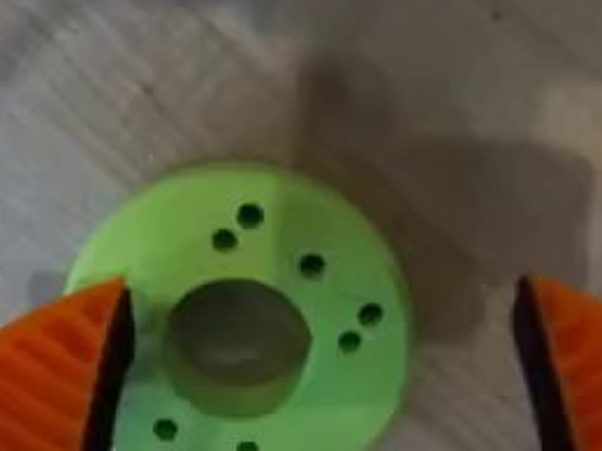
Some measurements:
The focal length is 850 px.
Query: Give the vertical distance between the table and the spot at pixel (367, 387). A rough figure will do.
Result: About 0.03 m
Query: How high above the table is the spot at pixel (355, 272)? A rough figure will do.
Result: About 0.03 m
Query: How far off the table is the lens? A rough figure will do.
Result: About 0.21 m
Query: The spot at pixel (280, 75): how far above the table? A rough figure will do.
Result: About 0.00 m
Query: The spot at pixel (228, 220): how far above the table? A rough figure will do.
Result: About 0.03 m
